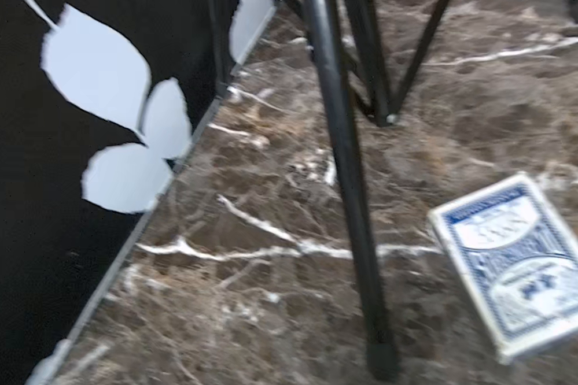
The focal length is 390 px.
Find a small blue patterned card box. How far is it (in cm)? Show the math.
Pixel: (523, 270)
Opposite edges: (487, 186), (565, 338)
Size in pixels = √((565 - 487)² + (338 - 186)²) = 171 px
True size ≈ 9.2 cm
Depth = focal length × true size / size in pixels = 390 × 9.2 / 171 = 21.0 cm
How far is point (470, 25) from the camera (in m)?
0.346
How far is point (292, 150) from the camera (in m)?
0.319
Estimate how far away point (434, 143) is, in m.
0.292
